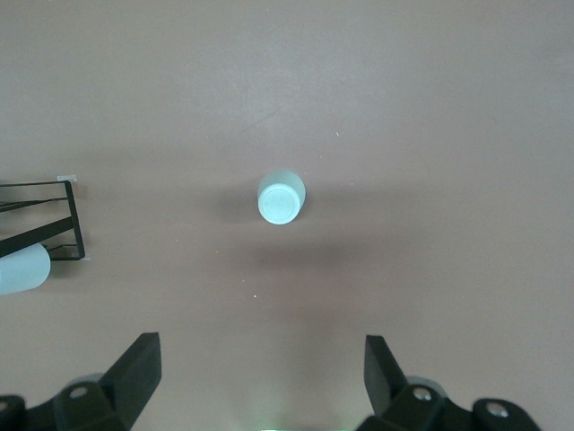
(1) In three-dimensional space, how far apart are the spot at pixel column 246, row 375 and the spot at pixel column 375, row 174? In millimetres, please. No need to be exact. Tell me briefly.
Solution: approx 424 mm
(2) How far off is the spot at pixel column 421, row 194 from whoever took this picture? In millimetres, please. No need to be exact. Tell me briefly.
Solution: Roughly 545 mm from the viewpoint.
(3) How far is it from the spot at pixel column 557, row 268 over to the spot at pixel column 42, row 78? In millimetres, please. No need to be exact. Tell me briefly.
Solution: About 866 mm, straight-line.
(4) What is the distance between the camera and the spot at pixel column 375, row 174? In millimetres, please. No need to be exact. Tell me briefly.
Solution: Roughly 539 mm.
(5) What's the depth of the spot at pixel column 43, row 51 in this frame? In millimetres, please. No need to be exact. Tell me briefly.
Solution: Roughly 505 mm.
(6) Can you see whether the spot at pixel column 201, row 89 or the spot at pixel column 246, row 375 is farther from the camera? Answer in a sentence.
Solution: That's the spot at pixel column 246, row 375.
